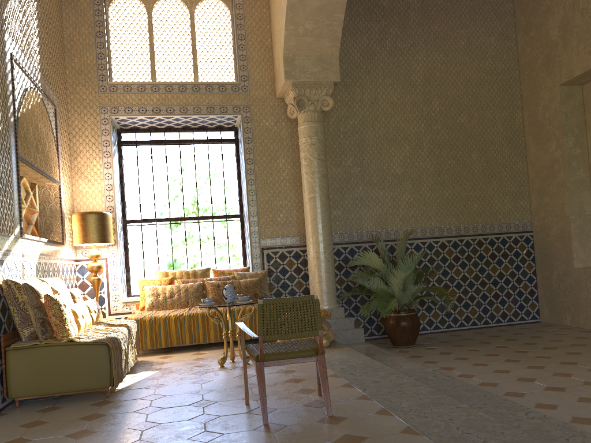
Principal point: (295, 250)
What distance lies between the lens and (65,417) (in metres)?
5.70

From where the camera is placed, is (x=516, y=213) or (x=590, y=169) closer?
(x=590, y=169)

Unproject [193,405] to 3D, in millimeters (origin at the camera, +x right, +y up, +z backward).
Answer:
(-1163, -1773, -5834)

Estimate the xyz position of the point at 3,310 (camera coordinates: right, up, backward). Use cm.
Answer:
(-369, -77, -647)

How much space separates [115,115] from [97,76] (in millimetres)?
897

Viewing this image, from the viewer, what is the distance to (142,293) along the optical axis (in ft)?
34.4

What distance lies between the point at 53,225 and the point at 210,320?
338 cm

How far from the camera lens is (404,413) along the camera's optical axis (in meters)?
4.96

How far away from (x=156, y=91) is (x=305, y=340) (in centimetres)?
774

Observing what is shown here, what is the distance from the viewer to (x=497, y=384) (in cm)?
722

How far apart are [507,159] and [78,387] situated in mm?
11050

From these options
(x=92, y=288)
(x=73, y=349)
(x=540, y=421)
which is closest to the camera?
(x=540, y=421)

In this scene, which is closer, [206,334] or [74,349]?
[74,349]

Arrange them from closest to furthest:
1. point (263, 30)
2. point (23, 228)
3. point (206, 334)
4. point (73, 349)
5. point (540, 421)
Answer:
point (540, 421) → point (73, 349) → point (23, 228) → point (206, 334) → point (263, 30)

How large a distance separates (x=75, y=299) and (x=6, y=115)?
289cm

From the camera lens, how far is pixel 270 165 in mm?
11633

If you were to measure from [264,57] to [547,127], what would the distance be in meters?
6.88

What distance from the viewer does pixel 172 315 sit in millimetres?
9821

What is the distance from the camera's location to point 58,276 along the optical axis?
916cm

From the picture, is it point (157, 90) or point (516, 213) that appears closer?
point (157, 90)

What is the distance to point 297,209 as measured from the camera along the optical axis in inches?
461

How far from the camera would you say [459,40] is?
1269 centimetres

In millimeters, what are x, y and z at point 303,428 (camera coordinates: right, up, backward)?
(78, -1654, -4739)
